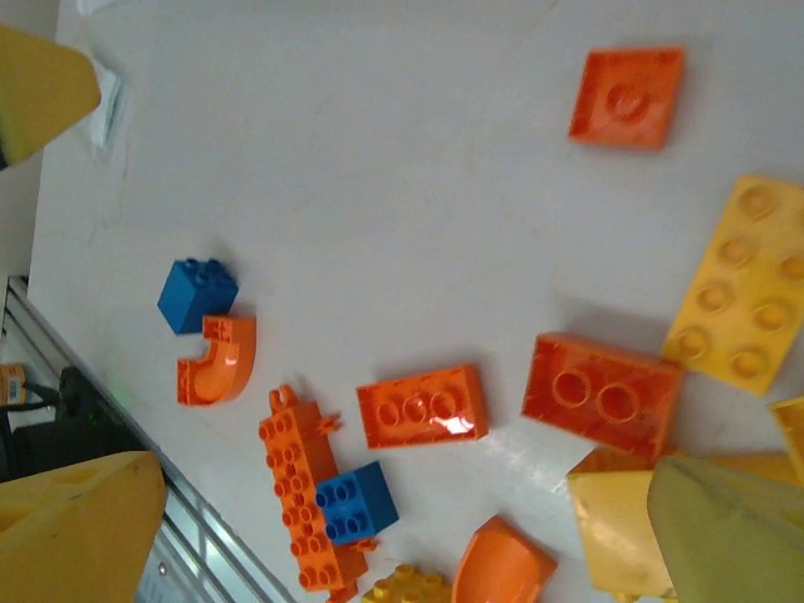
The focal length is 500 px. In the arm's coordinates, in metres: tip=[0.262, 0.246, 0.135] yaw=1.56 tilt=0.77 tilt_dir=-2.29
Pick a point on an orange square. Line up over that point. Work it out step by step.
Orange square: at (630, 87)
Spot straight below the gripper: (572, 397)
Gap right in the picture ≈ 0.018 m
Gap up in the picture ≈ 0.110 m
Picture right, in the arm's axes = (cos(yaw), sin(yaw)) = (cos(1.56), sin(1.56)) = (0.011, 1.000)
Picture up, in the arm's axes = (-sin(yaw), cos(yaw)) = (-1.000, 0.011)
Move = gap right × picture right + gap up × picture up = 0.018 × (0.011, 1.000) + 0.110 × (-1.000, 0.011) = (-0.110, 0.019) m
New position = tip + move = (0.262, 0.246) + (-0.110, 0.019) = (0.152, 0.265) m
Length of the move = √((-0.110)² + 0.019²) = 0.112 m
Already lined up (within 0.02 m)? 0.112 ≥ 0.02, so no
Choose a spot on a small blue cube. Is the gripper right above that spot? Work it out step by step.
Small blue cube: at (199, 289)
Spot straight below the gripper: (572, 397)
Gap right in the picture ≈ -0.226 m
Gap up in the picture ≈ 0.042 m
Picture right, in the arm's axes = (cos(yaw), sin(yaw)) = (cos(1.56), sin(1.56)) = (0.011, 1.000)
Picture up, in the arm's axes = (-sin(yaw), cos(yaw)) = (-1.000, 0.011)
Move = gap right × picture right + gap up × picture up = -0.226 × (0.011, 1.000) + 0.042 × (-1.000, 0.011) = (-0.044, -0.226) m
New position = tip + move = (0.262, 0.246) + (-0.044, -0.226) = (0.218, 0.020) m
Length of the move = √((-0.044)² + (-0.226)²) = 0.230 m
Lined up (within 0.02 m)? 0.230 ≥ 0.02, so no
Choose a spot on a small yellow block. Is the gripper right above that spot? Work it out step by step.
Small yellow block: at (735, 327)
Spot straight below the gripper: (572, 397)
Gap right in the picture ≈ 0.048 m
Gap up in the picture ≈ 0.027 m
Picture right, in the arm's axes = (cos(yaw), sin(yaw)) = (cos(1.56), sin(1.56)) = (0.011, 1.000)
Picture up, in the arm's axes = (-sin(yaw), cos(yaw)) = (-1.000, 0.011)
Move = gap right × picture right + gap up × picture up = 0.048 × (0.011, 1.000) + 0.027 × (-1.000, 0.011) = (-0.026, 0.048) m
New position = tip + move = (0.262, 0.246) + (-0.026, 0.048) = (0.236, 0.294) m
Length of the move = √((-0.026)² + 0.048²) = 0.055 m
Lined up (within 0.02 m)? 0.055 ≥ 0.02, so no
